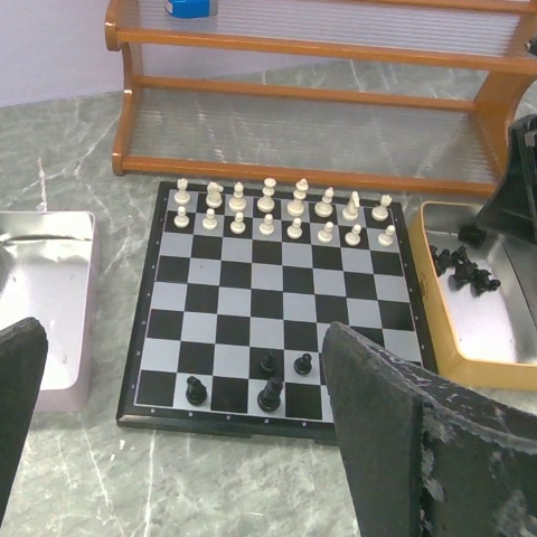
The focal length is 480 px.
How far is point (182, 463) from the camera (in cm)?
39.5
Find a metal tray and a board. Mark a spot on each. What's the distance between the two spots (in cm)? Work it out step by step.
Metal tray: at (505, 332), depth ~ 47.7 cm
Board: at (244, 295), depth ~ 47.4 cm
Difference in the image plane ~ 26.3 cm
Depth difference = 47.7 - 47.4 = 0.3 cm
Straight-line distance = sqrt(difference in the image plane**2 + depth difference**2) = sqrt(26.3**2 + 0.3**2) = 26.3 cm
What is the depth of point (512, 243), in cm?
53.2
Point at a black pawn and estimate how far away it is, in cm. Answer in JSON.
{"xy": [195, 392], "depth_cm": 40.6}
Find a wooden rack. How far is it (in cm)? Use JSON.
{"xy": [469, 34], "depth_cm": 53.1}
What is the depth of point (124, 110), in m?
0.60
